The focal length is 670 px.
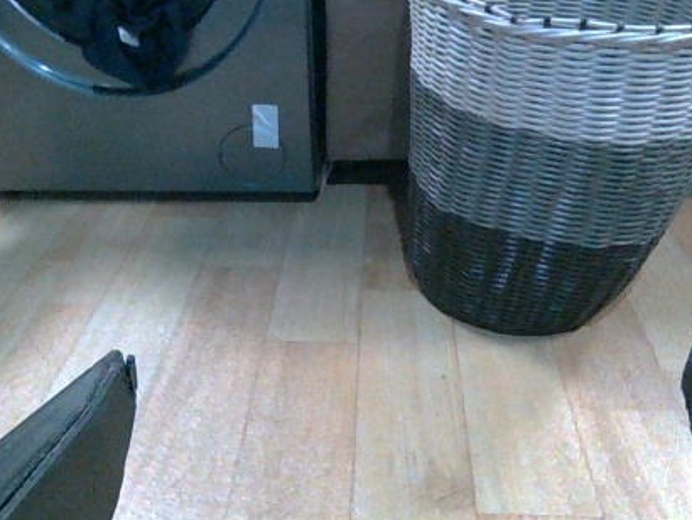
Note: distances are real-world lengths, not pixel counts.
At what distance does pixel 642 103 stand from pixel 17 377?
818mm

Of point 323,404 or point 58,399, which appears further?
point 323,404

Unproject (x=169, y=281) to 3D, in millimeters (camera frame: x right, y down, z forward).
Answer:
(-268, 31, 1025)

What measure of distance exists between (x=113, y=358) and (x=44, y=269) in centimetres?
104.8

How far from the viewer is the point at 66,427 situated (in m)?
0.084

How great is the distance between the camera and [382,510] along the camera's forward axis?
0.706 meters

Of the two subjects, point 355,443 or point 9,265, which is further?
point 9,265

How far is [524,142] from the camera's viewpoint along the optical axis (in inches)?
30.16

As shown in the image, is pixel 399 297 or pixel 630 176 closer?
pixel 630 176

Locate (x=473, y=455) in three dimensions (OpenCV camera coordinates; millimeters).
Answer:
(142, 217, 769)

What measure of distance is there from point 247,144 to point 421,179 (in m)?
0.357

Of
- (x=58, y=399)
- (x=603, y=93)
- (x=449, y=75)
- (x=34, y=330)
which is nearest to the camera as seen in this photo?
(x=58, y=399)

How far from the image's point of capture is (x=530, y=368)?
2.881 feet

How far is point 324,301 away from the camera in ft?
3.251

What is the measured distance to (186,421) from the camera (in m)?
0.808

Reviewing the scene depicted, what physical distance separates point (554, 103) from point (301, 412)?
46.2cm

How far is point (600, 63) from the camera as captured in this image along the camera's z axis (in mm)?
686

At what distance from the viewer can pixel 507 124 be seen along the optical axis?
76.3cm

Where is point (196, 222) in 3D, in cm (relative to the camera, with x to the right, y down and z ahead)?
(-25.7, -6.6, 115.3)

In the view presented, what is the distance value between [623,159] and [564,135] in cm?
7.2

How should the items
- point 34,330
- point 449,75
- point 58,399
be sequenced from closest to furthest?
point 58,399 < point 449,75 < point 34,330

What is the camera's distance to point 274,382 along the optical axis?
0.863 m

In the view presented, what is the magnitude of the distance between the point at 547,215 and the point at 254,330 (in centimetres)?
42.1
